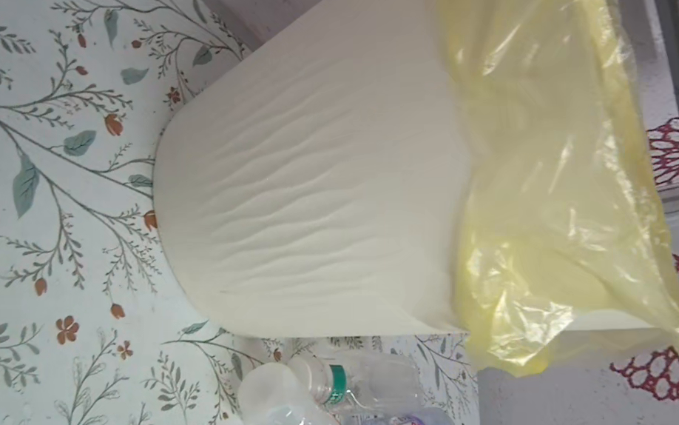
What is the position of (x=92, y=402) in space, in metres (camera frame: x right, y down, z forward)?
(-0.164, 0.118, 0.302)

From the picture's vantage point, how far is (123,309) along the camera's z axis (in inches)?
13.25

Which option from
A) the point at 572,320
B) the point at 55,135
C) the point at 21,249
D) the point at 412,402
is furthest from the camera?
the point at 412,402

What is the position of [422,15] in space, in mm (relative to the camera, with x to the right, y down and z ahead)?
(36, -85, 245)

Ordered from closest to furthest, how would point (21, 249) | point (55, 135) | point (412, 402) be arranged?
1. point (21, 249)
2. point (55, 135)
3. point (412, 402)

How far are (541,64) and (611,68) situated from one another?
0.025 metres

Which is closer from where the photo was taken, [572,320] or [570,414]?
[572,320]

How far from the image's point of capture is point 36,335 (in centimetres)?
28.2

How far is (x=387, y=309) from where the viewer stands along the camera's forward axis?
31.0 cm

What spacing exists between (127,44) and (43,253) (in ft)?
0.601

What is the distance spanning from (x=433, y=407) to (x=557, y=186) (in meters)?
0.453

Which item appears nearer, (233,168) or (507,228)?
(507,228)

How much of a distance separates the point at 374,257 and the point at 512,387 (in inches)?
28.03

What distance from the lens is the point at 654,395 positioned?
2.563 ft

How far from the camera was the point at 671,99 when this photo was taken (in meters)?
0.682

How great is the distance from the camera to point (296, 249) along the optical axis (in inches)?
12.11

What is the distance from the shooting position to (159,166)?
38.3 cm

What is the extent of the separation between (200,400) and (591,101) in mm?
319

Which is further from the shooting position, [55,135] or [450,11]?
[55,135]

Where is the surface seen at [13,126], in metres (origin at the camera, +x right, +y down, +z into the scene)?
(-0.214, -0.053, 0.300)

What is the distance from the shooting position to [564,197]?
0.723 ft

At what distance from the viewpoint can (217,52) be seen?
0.488 meters

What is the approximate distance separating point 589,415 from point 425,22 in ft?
2.496
